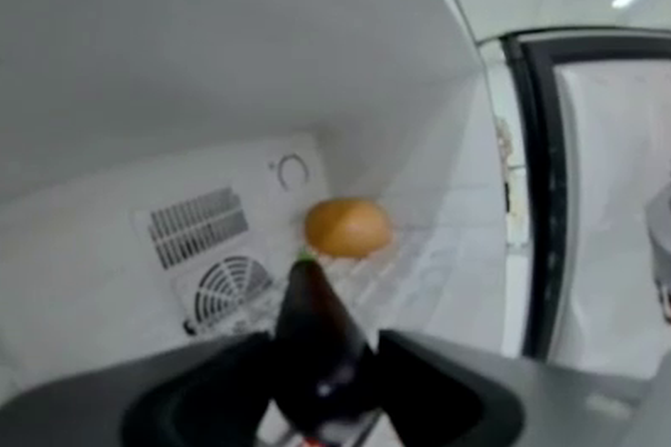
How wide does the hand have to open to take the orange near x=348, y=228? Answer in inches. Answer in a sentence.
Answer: The physical width of the orange near x=348, y=228 comes out to 2.3 in.
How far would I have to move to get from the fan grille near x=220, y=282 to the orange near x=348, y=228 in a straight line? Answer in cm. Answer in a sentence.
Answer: The segment joining the fan grille near x=220, y=282 and the orange near x=348, y=228 has a length of 12.2 cm.
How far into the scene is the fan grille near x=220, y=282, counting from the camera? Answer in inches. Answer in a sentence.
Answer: Relative to the camera, the fan grille near x=220, y=282 sits at a depth of 8.1 in.
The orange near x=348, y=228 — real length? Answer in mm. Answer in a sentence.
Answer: The real-world length of the orange near x=348, y=228 comes to approximately 83 mm.
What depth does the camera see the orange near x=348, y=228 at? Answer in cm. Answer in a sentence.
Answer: Measured from the camera, the orange near x=348, y=228 is 22.8 cm away.
